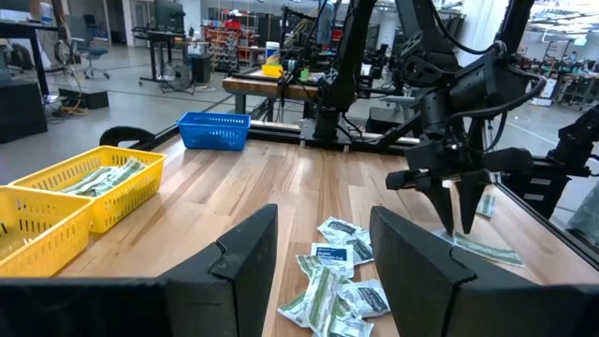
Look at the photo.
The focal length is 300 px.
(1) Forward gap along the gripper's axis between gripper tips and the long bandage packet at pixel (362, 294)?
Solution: The long bandage packet at pixel (362, 294): 15.7 cm.
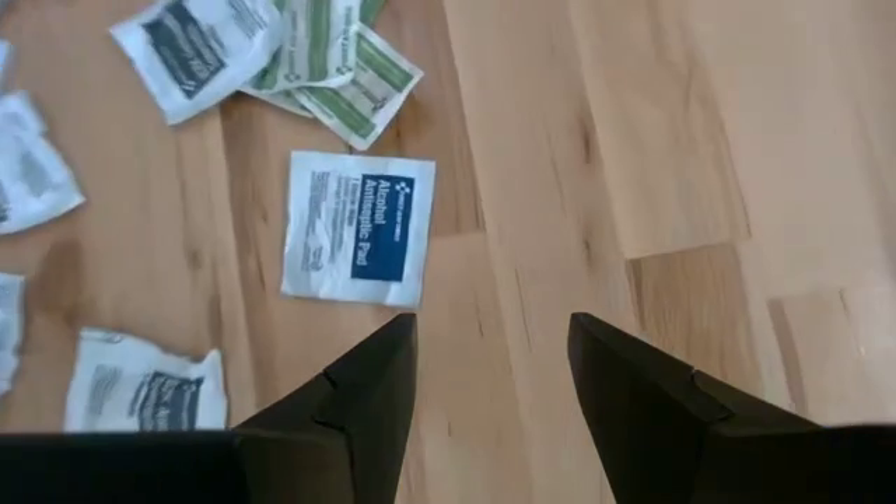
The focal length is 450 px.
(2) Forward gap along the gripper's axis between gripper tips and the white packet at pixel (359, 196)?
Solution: The white packet at pixel (359, 196): 5.8 cm.
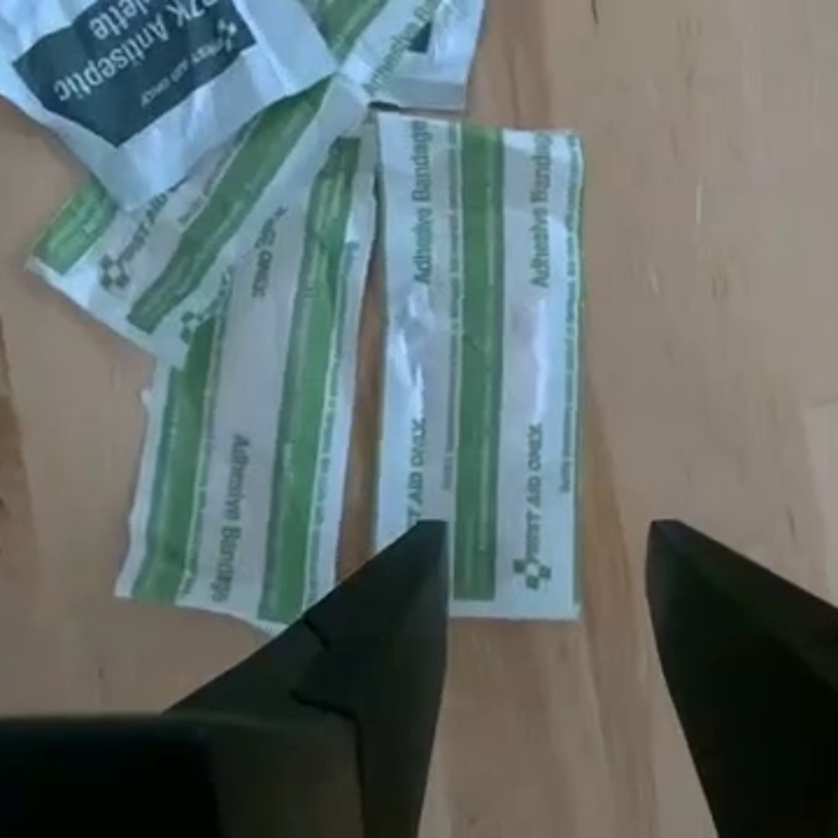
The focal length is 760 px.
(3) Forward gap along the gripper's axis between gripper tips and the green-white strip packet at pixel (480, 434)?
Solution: The green-white strip packet at pixel (480, 434): 2.2 cm.
